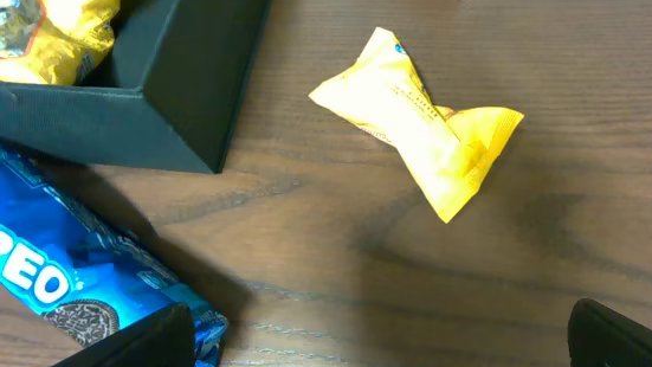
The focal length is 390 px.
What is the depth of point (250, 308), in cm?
19.6
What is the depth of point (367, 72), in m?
0.218
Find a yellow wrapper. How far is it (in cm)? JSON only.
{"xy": [447, 142], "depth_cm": 18.6}
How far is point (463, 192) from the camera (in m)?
0.190
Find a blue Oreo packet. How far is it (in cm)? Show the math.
Position in the image: (75, 264)
Edge pixels: (60, 327), (129, 237)
Size in the image = √((129 - 60)² + (327 - 237)²) = 113 px
Actual size ≈ 5.1 cm
Distance = focal length × actual size / size in the image = 390 × 5.1 / 113 = 17.6 cm
